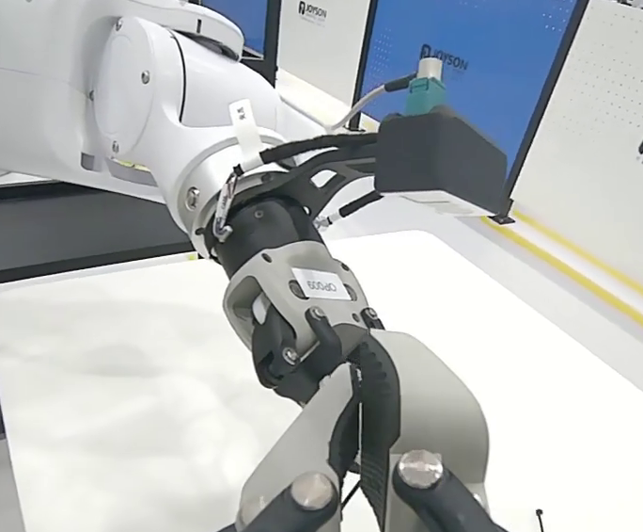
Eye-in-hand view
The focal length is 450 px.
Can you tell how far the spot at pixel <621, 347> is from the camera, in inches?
about 58.6 inches
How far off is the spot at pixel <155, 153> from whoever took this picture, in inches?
about 10.4 inches
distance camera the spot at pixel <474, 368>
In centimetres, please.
about 46.8 centimetres
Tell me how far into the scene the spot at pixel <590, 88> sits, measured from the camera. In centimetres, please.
about 169.4 centimetres
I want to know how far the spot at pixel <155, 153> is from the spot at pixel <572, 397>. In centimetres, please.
about 45.0 centimetres
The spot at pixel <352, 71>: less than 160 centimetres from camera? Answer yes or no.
no
